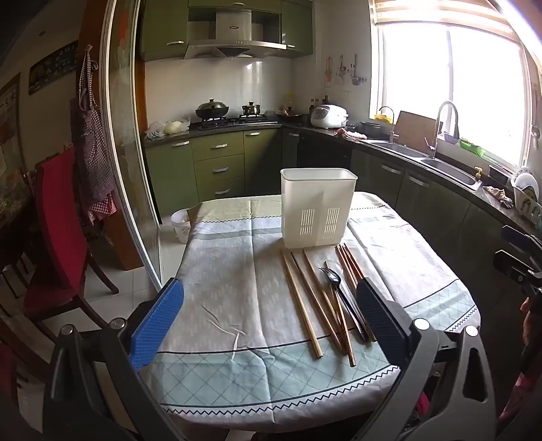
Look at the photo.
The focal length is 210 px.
If you stretched a string from the spot at [397, 248] straight to the spot at [128, 242], how long would it be? Reply in plain English.
The estimated distance from the spot at [128, 242] to the spot at [397, 248] is 4.9 feet.

closer one? the spot at [250, 390] / the spot at [397, 248]
Reply in plain English.
Looking at the spot at [250, 390] and the spot at [397, 248], what sits nearer the lens is the spot at [250, 390].

At what distance from the camera does the spot at [396, 80] appear? Reply in plain English.
The estimated depth of the spot at [396, 80] from the camera is 4.1 feet.

